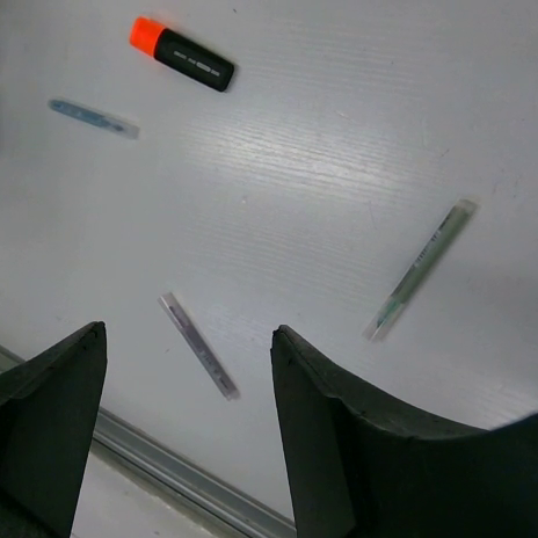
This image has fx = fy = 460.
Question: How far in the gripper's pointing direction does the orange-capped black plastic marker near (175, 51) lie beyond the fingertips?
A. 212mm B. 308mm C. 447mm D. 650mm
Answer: B

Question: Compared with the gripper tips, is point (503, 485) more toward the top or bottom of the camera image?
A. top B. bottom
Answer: B

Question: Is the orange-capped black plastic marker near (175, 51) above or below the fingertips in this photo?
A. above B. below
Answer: A

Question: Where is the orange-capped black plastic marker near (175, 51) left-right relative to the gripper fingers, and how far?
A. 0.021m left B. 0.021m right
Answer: A

